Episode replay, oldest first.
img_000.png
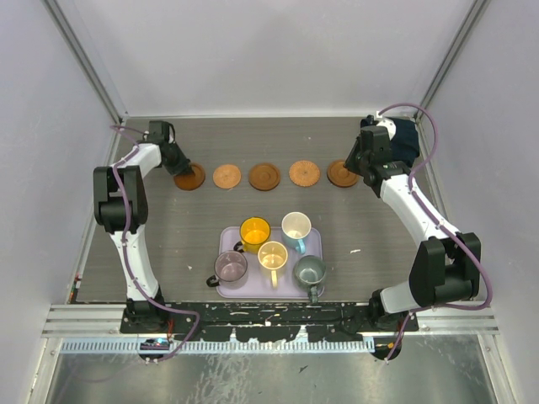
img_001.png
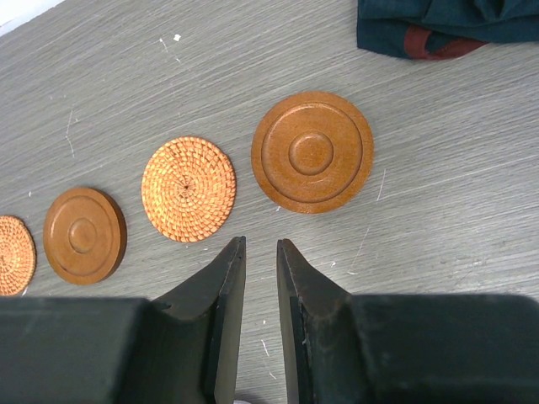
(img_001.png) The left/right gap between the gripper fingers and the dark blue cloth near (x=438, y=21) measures 124 millimeters to the right.
